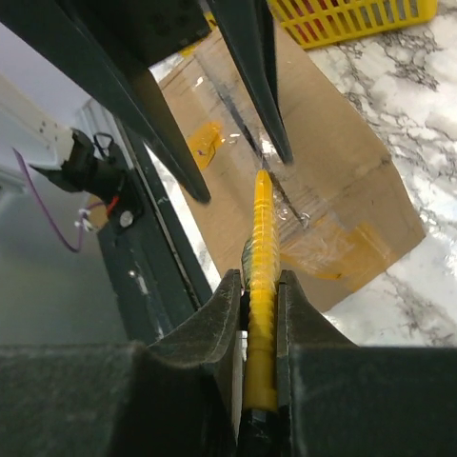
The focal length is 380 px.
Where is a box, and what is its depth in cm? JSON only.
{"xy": [349, 221], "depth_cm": 28.1}
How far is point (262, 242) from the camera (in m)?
0.135
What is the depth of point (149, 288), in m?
0.570
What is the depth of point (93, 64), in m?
0.132
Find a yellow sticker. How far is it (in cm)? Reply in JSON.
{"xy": [206, 140], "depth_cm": 33.3}
